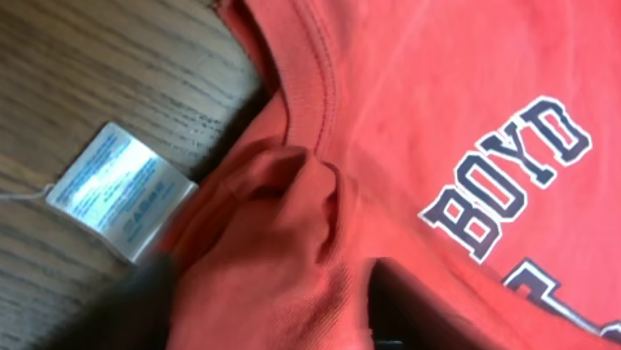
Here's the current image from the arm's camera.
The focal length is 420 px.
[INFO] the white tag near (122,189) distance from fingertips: 70 millimeters
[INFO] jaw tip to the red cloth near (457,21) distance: 138 millimeters
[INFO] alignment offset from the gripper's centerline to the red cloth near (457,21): right: 79 millimeters, up: 34 millimeters
